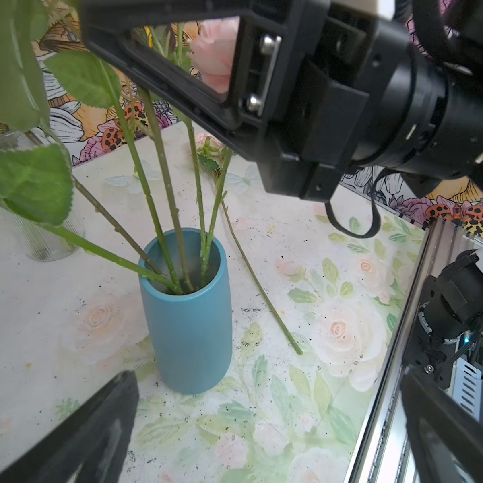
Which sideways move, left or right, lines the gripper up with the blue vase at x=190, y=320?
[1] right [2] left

2

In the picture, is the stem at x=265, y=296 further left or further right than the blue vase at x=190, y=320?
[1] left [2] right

2

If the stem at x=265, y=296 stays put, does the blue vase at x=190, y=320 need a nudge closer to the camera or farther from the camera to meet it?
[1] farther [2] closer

1

